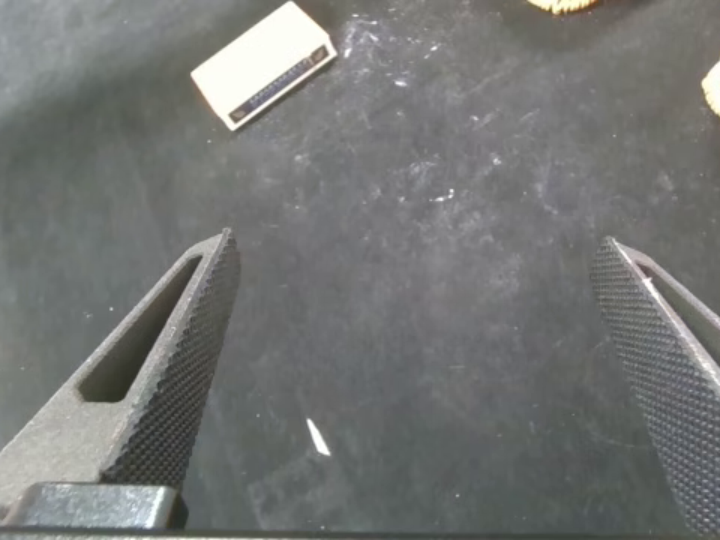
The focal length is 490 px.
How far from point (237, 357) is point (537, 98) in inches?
9.31

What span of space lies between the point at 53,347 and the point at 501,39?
0.36 meters

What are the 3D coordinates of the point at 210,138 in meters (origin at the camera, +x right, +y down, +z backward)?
(-0.111, -0.098, -0.369)

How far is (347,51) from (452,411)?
0.887 ft

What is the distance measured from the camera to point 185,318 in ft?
0.35

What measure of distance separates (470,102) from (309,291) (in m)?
0.16

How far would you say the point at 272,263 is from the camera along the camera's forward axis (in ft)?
0.99

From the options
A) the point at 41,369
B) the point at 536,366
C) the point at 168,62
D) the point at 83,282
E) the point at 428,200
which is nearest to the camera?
the point at 536,366

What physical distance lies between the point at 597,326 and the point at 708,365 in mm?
159

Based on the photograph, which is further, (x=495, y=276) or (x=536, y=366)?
(x=495, y=276)

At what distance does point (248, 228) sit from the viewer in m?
0.32

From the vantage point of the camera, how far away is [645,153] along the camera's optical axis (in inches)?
10.10

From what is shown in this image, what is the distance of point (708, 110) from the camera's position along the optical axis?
0.838 feet

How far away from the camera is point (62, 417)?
8.4cm

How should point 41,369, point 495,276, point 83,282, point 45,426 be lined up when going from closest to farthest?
point 45,426, point 495,276, point 41,369, point 83,282

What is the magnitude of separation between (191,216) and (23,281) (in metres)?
0.14

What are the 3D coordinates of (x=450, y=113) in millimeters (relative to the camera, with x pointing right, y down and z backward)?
(58, -100, -309)

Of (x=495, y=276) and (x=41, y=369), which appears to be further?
(x=41, y=369)

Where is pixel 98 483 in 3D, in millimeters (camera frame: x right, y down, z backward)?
(-39, 32, -74)

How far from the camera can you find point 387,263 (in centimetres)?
27.7

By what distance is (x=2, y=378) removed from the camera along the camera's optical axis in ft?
1.09

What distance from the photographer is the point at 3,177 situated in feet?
1.41

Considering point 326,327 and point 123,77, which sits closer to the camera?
point 326,327
